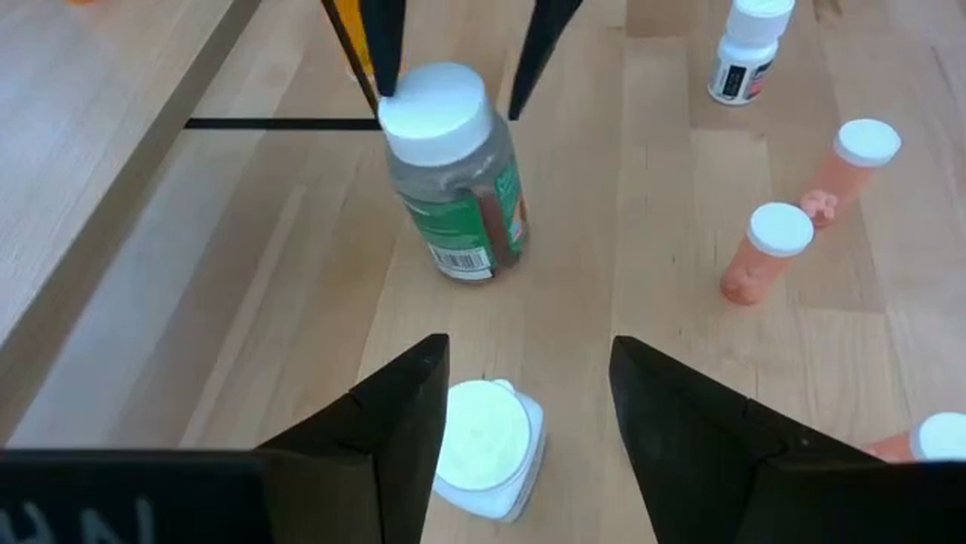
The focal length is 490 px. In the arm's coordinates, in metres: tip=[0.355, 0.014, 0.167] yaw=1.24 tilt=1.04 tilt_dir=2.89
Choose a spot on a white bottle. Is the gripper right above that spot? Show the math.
White bottle: pixel (483, 443)
Where the gripper would land: (555, 530)
Gap right in the picture ≈ -0.022 m
Gap up in the picture ≈ 0.012 m
Picture right, in the arm's axes = (cos(yaw), sin(yaw)) = (cos(1.24), sin(1.24)) = (0.325, 0.946)
Picture up, in the arm's axes = (-sin(yaw), cos(yaw)) = (-0.946, 0.325)
Move = gap right × picture right + gap up × picture up = -0.022 × (0.325, 0.946) + 0.012 × (-0.946, 0.325) = (-0.019, -0.017) m
New position = tip + move = (0.355, 0.014) + (-0.019, -0.017) = (0.336, -0.003) m
Length of the move = √((-0.019)² + (-0.017)²) = 0.025 m
Lined up (within 0.02 m)? 0.025 ≥ 0.02, so no
